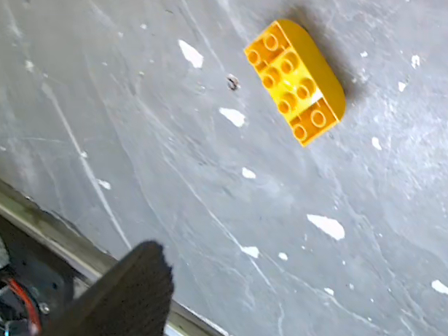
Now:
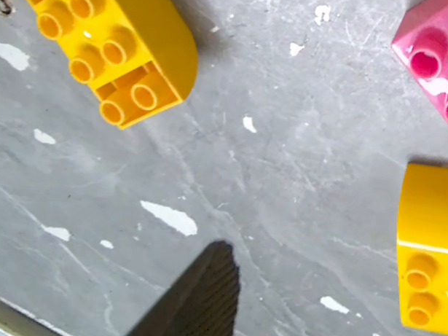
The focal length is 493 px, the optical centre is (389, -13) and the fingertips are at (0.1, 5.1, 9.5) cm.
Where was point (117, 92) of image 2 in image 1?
[302, 119]
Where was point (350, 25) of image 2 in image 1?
[432, 66]
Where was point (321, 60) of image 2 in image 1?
[417, 91]
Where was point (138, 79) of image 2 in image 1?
[315, 108]
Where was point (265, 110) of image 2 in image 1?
[385, 131]
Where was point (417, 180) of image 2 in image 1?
out of view
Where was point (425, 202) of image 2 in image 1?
out of view
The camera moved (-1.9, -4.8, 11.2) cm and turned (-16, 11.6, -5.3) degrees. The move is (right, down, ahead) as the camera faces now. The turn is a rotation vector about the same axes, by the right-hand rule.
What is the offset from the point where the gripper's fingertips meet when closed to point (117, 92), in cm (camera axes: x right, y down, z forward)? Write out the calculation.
Same point in image 1: (302, 119)
Lens distortion: small
With the camera's turn undone = (302, 119) rotated by (16, -11.6, 5.3) degrees = (192, -32)
Shift in y = -32 - 92 = -124 px
Pixels from centre = -32 - (-13) = -19 px
Depth = (focal length * move down - pixels from centre * move ahead) / shift = (493 * (-4.8) - (-19) * 11.2) / (-124) = (-2366.4 - (-212.8)) / (-124) = -2153.6 / (-124) = 17.4 cm
Right of the camera ≈ -9.7 cm
Down from the camera ≈ 3.5 cm
Offset = (right, down, depth) - fingertips = (-9.7, 3.5, 17.4) - (0.1, 5.1, 9.5) = (-9.8, -1.6, 7.9) cm
Between the fingers? no
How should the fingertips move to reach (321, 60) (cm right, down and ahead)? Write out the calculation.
Same point in image 1: (417, 91)
Lens distortion: small
With the camera's turn undone = (417, 91) rotated by (16, -11.6, 5.3) degrees = (313, -51)
Shift in y = -51 - 60 = -111 px
Pixels from centre = -51 - (-13) = -38 px
Depth = (focal length * move down - pixels from centre * move ahead) / shift = (493 * (-4.8) - (-38) * 11.2) / (-111) = (-2366.4 - (-425.6)) / (-111) = -1940.8 / (-111) = 17.5 cm
Right of the camera ≈ -2.4 cm
Down from the camera ≈ 2.4 cm
Offset = (right, down, depth) - fingertips = (-2.4, 2.4, 17.5) - (0.1, 5.1, 9.5) = (-2.5, -2.7, 8.0) cm
Between the fingers? no
